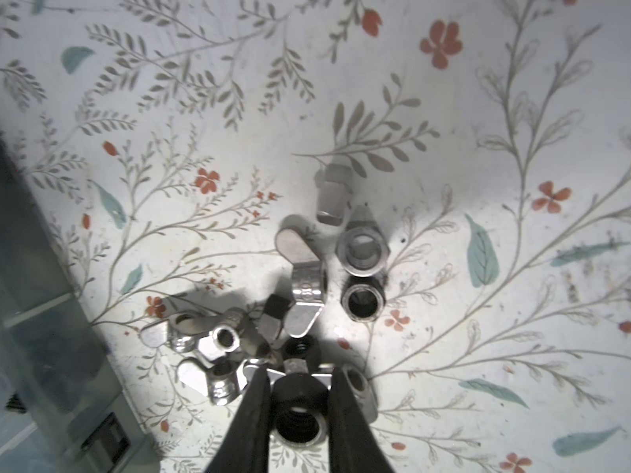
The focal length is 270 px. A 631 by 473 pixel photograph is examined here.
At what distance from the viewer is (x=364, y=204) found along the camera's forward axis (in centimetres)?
13.6

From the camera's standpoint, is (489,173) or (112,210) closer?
(489,173)

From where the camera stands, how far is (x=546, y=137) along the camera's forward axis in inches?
4.65

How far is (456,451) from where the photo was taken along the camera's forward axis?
162mm

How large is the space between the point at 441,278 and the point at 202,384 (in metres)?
0.151

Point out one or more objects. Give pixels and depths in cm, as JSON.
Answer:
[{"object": "black hex nut", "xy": [299, 399], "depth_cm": 8.5}]

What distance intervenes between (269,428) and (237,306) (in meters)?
0.100

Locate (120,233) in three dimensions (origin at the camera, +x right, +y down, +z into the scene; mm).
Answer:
(-125, -2, 163)

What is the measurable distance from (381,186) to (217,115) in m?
0.091

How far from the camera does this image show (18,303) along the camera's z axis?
0.145 meters

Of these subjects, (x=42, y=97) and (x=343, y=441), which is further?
(x=42, y=97)

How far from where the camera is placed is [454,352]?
0.486 ft

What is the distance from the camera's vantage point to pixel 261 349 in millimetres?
149

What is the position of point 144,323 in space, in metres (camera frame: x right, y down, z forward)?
(-0.118, 0.056, 0.177)

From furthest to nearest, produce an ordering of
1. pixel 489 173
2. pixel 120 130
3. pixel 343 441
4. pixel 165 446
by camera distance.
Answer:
pixel 165 446, pixel 120 130, pixel 489 173, pixel 343 441

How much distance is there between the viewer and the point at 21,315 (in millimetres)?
145

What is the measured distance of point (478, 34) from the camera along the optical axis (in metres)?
0.112

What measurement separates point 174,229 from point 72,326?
99 millimetres
